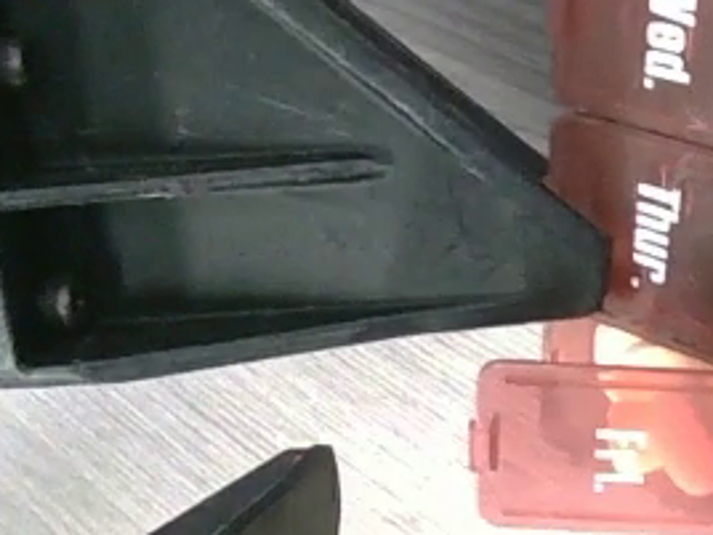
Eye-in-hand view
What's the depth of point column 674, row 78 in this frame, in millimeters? Approx. 147 mm.
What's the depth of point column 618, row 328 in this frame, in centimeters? Approx. 16.4 cm.
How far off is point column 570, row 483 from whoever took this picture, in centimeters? Approx. 16.2 cm.
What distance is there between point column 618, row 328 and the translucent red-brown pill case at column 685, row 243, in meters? Approx. 0.018 m.
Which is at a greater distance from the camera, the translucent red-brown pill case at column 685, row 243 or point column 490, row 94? Point column 490, row 94.
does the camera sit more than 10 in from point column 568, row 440 No.
